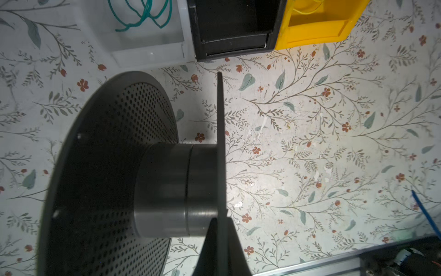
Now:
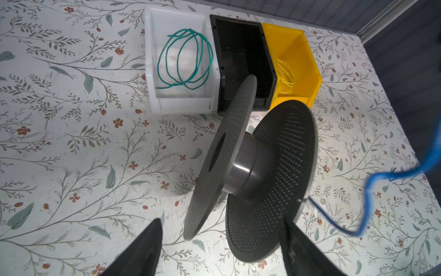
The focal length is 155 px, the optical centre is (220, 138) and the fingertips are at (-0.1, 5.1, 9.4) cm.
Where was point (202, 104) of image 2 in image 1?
[172, 52]
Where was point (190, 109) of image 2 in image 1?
[157, 61]
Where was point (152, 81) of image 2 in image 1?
[89, 29]
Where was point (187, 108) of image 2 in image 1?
[153, 61]
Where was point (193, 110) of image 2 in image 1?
[162, 62]
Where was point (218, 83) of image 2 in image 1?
[186, 17]
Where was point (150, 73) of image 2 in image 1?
[81, 17]
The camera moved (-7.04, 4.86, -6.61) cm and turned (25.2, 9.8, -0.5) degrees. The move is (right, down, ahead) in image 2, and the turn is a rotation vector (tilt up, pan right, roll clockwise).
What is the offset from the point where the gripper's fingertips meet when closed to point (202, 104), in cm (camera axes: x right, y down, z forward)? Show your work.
In image 1: (172, 52)
Lens distortion: small
Without the rotation = (172, 52) rotated by (-25.2, -9.8, 0.5) degrees = (150, 125)
Shift in x = 150 - 202 = -52 px
Pixels from centre = 150 - 220 = -70 px
Depth = (focal length · move right - pixels from centre · move ahead) / shift = (155 · (-7.04) - (-70) · (-6.61)) / (-52) = (-1091.2 - 462.7) / (-52) = -1553.9 / (-52) = 29.9 cm
Right of the camera ≈ -3.5 cm
Down from the camera ≈ -6.1 cm
From the fingertips = (right, down, depth) - fingertips = (-3.5, -6.1, 29.9) - (-0.1, 5.1, 9.4) = (-3.4, -11.2, 20.5) cm
Would closing now pinch that exact spot? no
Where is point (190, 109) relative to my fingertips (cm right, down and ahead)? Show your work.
In image 1: (157, 61)
Lens distortion: small
Without the rotation = (157, 61) rotated by (-25.2, -9.8, 0.5) degrees = (133, 131)
Shift in x = 133 - 190 = -57 px
Pixels from centre = 133 - 220 = -87 px
Depth = (focal length · move right - pixels from centre · move ahead) / shift = (155 · (-7.04) - (-87) · (-6.61)) / (-57) = (-1091.2 - 575.07) / (-57) = -1666.27 / (-57) = 29.2 cm
Right of the camera ≈ -5.7 cm
Down from the camera ≈ -5.1 cm
From the fingertips = (right, down, depth) - fingertips = (-5.7, -5.1, 29.2) - (-0.1, 5.1, 9.4) = (-5.6, -10.2, 19.8) cm
Would closing now pinch that exact spot? no
